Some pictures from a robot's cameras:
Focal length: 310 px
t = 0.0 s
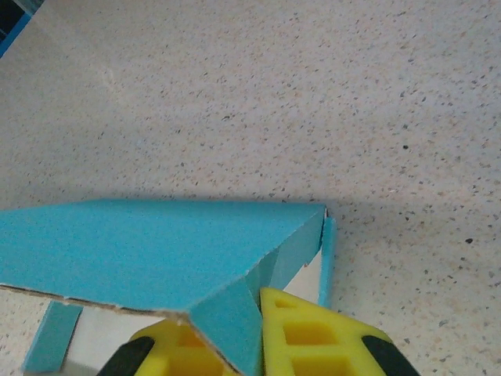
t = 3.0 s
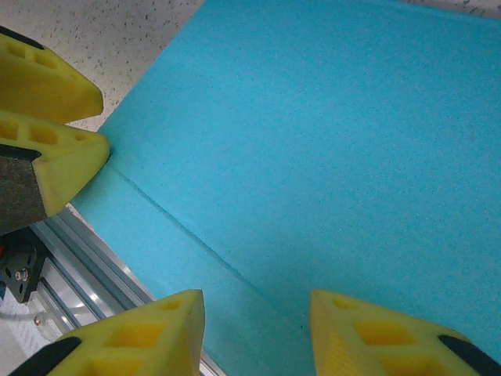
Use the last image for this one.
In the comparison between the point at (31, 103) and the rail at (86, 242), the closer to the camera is the point at (31, 103).
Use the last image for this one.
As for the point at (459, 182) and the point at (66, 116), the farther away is the point at (66, 116).
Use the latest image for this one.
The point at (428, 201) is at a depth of 9.7 cm.
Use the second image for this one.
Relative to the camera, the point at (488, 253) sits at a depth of 8.6 cm.
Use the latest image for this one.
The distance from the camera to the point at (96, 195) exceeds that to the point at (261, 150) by 2.3 cm.
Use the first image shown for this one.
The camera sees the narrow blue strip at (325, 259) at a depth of 19.4 cm.
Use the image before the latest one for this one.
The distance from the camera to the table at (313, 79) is 27.8 cm.
